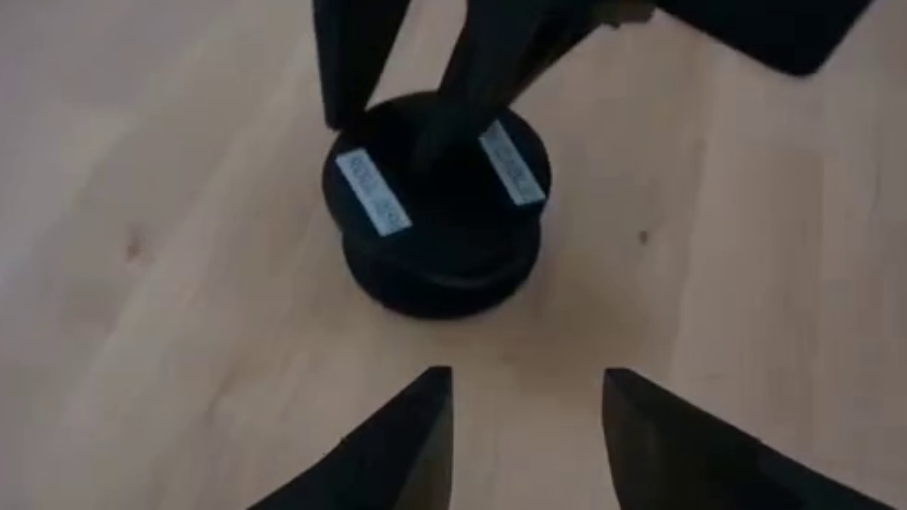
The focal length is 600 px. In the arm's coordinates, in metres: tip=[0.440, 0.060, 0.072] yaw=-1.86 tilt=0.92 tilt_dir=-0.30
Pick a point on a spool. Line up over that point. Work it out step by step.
Spool: pixel (441, 204)
Going straight down, the gripper lands at: (509, 487)
Gap right in the picture ≈ -0.020 m
Gap up in the picture ≈ 0.070 m
Picture right, in the arm's axes = (cos(yaw), sin(yaw)) = (cos(-1.86), sin(-1.86)) = (-0.285, -0.958)
Picture up, in the arm's axes = (-sin(yaw), cos(yaw)) = (0.958, -0.285)
Move = gap right × picture right + gap up × picture up = -0.020 × (-0.285, -0.958) + 0.070 × (0.958, -0.285) = (0.073, -0.001) m
Target = tip + move = (0.440, 0.060) + (0.073, -0.001) = (0.513, 0.059) m
Distance to move = √(0.073² + (-0.001)²) = 0.073 m
Lined up before moving (within 0.02 m)? 0.073 ≥ 0.02, so no
